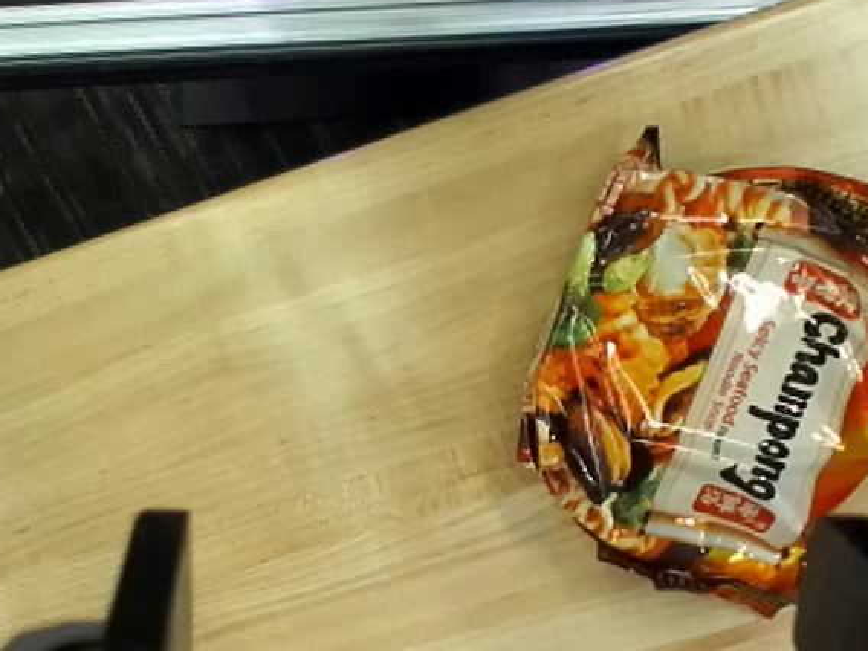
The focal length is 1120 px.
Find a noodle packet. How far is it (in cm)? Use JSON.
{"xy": [752, 283], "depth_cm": 41.2}
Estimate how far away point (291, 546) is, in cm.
48.4
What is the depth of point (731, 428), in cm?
41.5
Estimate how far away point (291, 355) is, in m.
0.477
